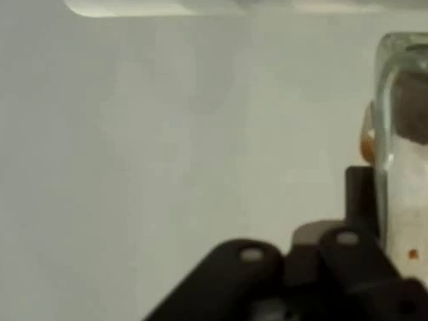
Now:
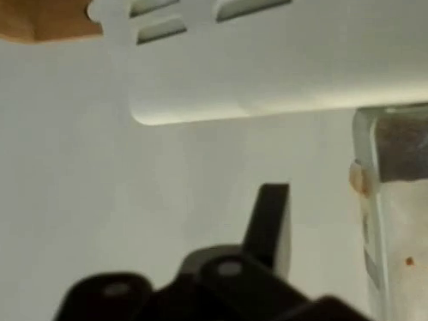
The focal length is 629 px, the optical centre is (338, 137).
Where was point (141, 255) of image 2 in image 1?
[147, 133]
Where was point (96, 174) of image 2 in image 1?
[99, 50]
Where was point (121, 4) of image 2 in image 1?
out of view
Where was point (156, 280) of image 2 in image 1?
[163, 157]
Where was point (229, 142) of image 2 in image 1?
[235, 21]
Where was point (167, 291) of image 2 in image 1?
on the gripper
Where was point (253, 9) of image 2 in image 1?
out of view
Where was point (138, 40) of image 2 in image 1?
out of view
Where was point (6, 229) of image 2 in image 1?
[11, 102]
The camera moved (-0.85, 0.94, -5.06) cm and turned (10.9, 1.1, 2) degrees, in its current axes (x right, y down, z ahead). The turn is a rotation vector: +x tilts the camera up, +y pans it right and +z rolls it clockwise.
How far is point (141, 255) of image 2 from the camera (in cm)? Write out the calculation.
Same point in image 1: (147, 133)
Lens distortion: small
Corrected for the turn = (147, 133) rotated by (-10.9, -1.1, -2) degrees = (132, 261)
Parallax in x = 132 − 141 = -9 px, too small to triangulate
Depth ≈ 184.9 cm
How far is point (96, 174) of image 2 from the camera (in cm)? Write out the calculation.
Same point in image 1: (99, 50)
Lens distortion: small
Corrected for the turn = (99, 50) rotated by (-10.9, -1.1, -2) degrees = (86, 179)
Parallax in x = 86 − 96 = -10 px
Pixels from centre = 86 − 338 = -252 px
Depth = (focal length × move right − pixels from centre × move ahead) ÷ parallax = (629 × (-0.85) − (-252) × (-5.06)) ÷ (-10) = (-534.65 − 1275.12) ÷ (-10) = -1809.77 ÷ (-10) = 181.0 cm
